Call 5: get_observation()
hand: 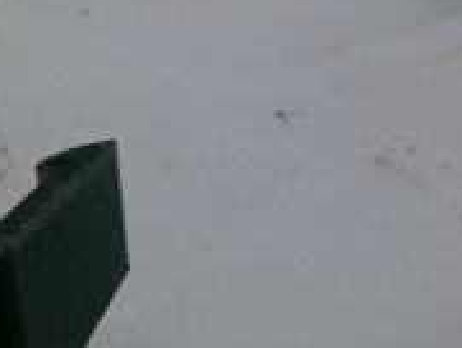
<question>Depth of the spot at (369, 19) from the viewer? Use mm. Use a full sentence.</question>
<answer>The camera is separated from the spot at (369, 19) by 352 millimetres.</answer>
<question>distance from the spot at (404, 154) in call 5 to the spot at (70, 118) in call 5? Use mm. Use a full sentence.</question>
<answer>A straight line from the spot at (404, 154) in call 5 to the spot at (70, 118) in call 5 would be 143 millimetres long.</answer>
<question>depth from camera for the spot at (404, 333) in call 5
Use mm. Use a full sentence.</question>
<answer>The z-distance from the camera to the spot at (404, 333) in call 5 is 157 millimetres.</answer>
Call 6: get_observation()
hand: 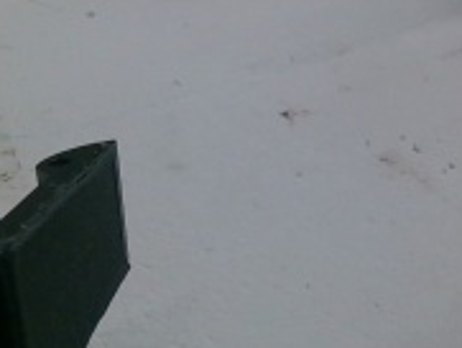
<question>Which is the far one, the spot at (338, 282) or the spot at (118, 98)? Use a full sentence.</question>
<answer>Looking at the spot at (338, 282) and the spot at (118, 98), the one further back is the spot at (118, 98).</answer>
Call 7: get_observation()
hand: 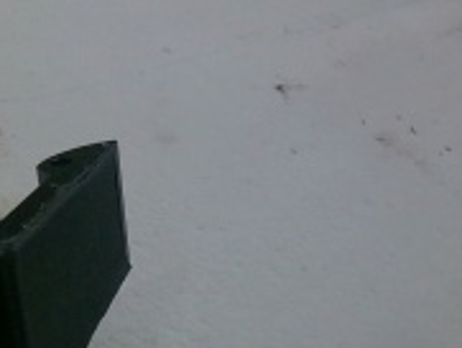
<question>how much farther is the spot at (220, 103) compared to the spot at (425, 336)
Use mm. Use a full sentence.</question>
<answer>The spot at (220, 103) sits deeper in the scene than the spot at (425, 336), by 81 millimetres.</answer>
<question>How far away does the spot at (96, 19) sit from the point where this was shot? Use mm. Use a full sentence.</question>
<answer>Looking through the camera, the spot at (96, 19) is about 279 millimetres away.</answer>
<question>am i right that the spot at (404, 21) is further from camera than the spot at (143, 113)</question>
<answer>Yes</answer>
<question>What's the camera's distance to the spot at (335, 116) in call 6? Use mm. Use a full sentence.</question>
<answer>From the lens, the spot at (335, 116) in call 6 is about 251 millimetres away.</answer>
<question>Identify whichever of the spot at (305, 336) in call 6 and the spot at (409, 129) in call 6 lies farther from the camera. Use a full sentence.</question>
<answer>As for the spot at (305, 336) in call 6 and the spot at (409, 129) in call 6, the farther away is the spot at (409, 129) in call 6.</answer>
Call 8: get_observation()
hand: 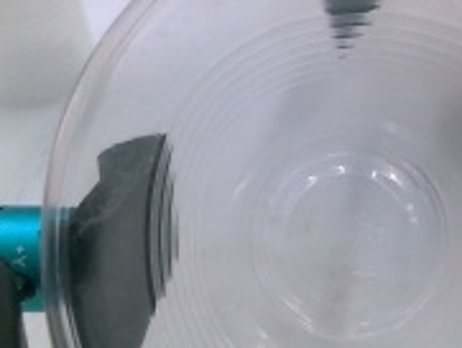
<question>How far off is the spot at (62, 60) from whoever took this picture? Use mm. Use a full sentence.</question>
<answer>The spot at (62, 60) has a depth from the camera of 317 millimetres.</answer>
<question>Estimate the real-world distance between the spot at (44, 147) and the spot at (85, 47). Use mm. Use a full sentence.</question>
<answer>Measured point to point, the spot at (44, 147) and the spot at (85, 47) are 68 millimetres apart.</answer>
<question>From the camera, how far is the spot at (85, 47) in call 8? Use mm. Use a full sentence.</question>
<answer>The distance from the camera to the spot at (85, 47) in call 8 is 332 millimetres.</answer>
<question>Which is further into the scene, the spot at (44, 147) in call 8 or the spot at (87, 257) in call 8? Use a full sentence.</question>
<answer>Of the spot at (44, 147) in call 8 and the spot at (87, 257) in call 8, the one with the larger depth is the spot at (44, 147) in call 8.</answer>
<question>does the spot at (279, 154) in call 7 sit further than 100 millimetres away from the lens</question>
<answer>Yes</answer>
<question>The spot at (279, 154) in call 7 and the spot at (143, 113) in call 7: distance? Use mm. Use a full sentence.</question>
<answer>The 3D distance between the spot at (279, 154) in call 7 and the spot at (143, 113) in call 7 comes to 56 millimetres.</answer>
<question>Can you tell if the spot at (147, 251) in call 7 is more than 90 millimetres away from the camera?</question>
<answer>Yes</answer>
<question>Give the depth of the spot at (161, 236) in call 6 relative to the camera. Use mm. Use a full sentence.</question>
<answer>The spot at (161, 236) in call 6 is at a depth of 188 millimetres.</answer>
